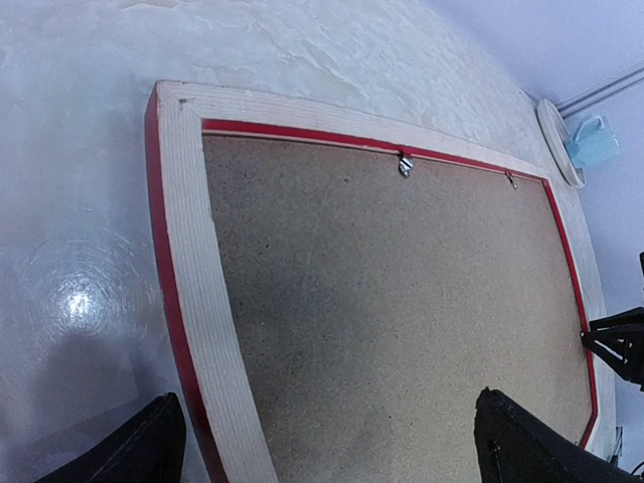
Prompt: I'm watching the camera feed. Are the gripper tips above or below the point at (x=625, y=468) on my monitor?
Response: above

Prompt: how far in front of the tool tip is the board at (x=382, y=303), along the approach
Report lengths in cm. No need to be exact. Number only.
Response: 6

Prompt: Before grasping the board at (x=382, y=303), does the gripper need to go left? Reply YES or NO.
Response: NO

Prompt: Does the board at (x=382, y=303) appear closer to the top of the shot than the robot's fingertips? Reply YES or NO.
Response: YES

